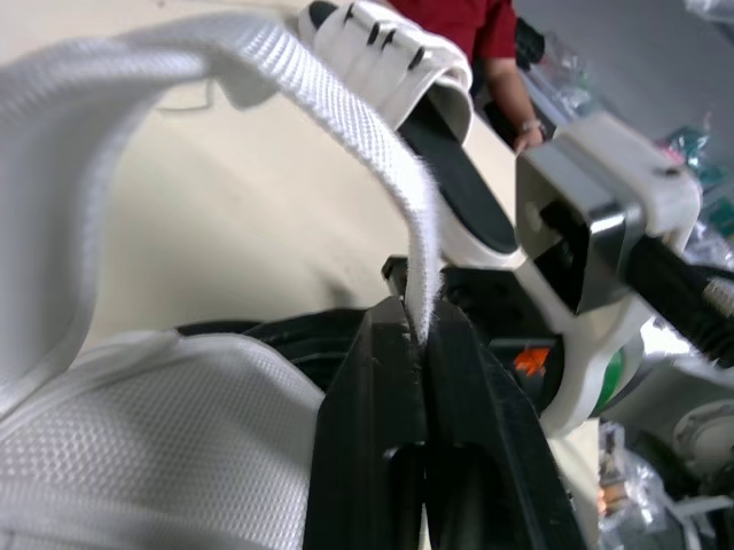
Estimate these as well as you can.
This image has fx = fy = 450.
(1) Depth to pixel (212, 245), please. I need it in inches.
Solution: roughly 8 in
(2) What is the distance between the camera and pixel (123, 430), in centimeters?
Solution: roughly 9 cm
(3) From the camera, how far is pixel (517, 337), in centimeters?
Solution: roughly 14 cm
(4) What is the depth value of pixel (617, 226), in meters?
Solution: roughly 0.11 m
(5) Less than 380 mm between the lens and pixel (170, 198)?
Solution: yes
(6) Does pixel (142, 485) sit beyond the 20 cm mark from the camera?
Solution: no
